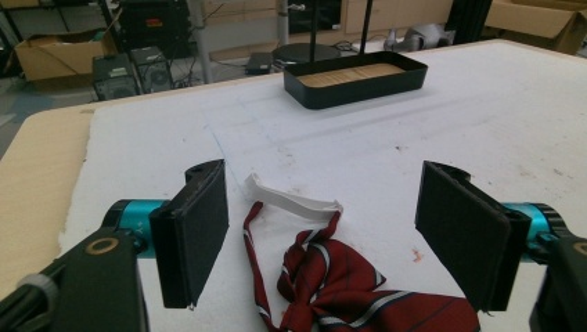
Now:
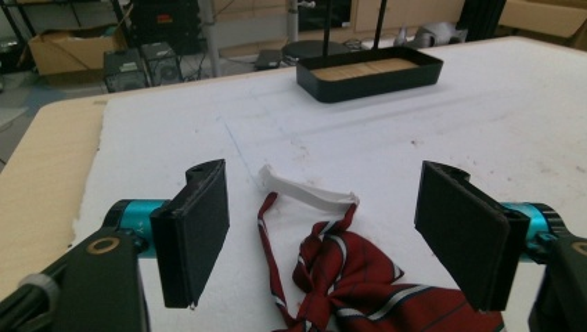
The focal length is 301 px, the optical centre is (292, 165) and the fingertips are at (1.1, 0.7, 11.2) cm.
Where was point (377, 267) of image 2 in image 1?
[359, 274]
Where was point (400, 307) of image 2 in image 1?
[381, 314]
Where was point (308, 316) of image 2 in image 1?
[291, 325]
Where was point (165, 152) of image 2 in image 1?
[152, 162]
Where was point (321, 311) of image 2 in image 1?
[304, 320]
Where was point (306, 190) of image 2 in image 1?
[291, 199]
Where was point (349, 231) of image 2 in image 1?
[333, 239]
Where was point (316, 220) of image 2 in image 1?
[300, 229]
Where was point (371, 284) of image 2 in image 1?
[353, 291]
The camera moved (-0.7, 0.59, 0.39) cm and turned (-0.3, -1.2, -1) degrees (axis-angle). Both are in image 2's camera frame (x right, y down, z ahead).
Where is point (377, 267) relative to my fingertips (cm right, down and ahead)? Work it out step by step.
Same point in image 1: (359, 274)
Lens distortion: small
Corrected for the turn = (359, 274) rotated by (0.3, 1.2, 1) degrees = (364, 274)
Disparity in x = 364 - 377 = -13 px
Pixels from centre = 364 - 292 = 72 px
Depth = (focal length * move right - pixels from centre * move ahead) / disparity = (301 * (-0.7) - 72 * 0.39) / (-13) = (-210.7 - 28.08) / (-13) = -238.78 / (-13) = 18.4 cm
Right of the camera = (x - centre x) * depth / focal length = (377 - 292) * 18.4 / 301 = 5.2 cm
Down from the camera = (y - centre y) * depth / focal length = (267 - 165) * 18.4 / 301 = 6.2 cm
Offset = (right, down, depth) - fingertips = (5.2, 6.2, 18.4) - (1.1, 0.7, 11.2) = (4.1, 5.5, 7.2) cm
Between the fingers? no
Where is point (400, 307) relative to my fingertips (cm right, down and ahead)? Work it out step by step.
Same point in image 1: (381, 314)
Lens distortion: small
Corrected for the turn = (381, 314) rotated by (0.3, 1.2, 1) degrees = (385, 315)
Disparity in x = 385 - 400 = -15 px
Pixels from centre = 385 - 292 = 93 px
Depth = (focal length * move right - pixels from centre * move ahead) / disparity = (301 * (-0.7) - 93 * 0.39) / (-15) = (-210.7 - 36.27) / (-15) = -246.97 / (-15) = 16.5 cm
Right of the camera = (x - centre x) * depth / focal length = (400 - 292) * 16.5 / 301 = 5.9 cm
Down from the camera = (y - centre y) * depth / focal length = (307 - 165) * 16.5 / 301 = 7.8 cm
Offset = (right, down, depth) - fingertips = (5.9, 7.8, 16.5) - (1.1, 0.7, 11.2) = (4.8, 7.1, 5.3) cm
Between the fingers? no
